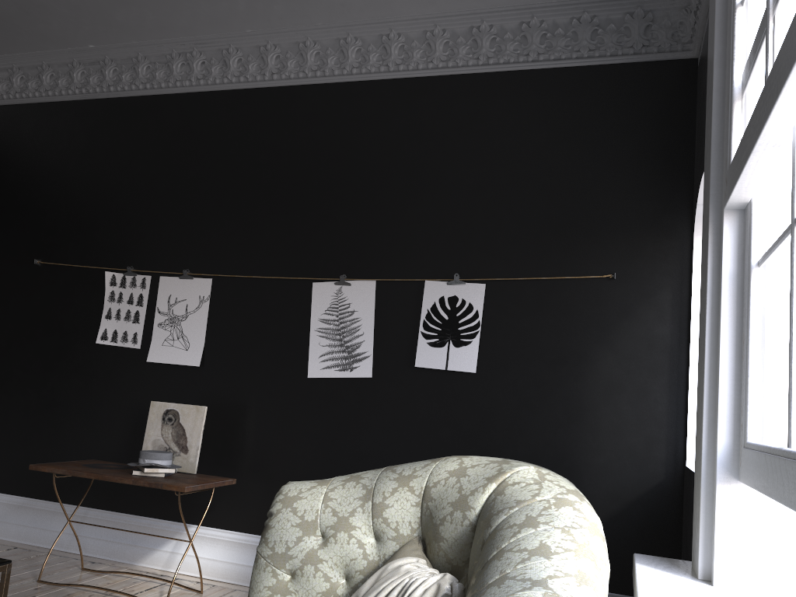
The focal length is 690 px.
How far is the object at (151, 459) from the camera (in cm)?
430.1
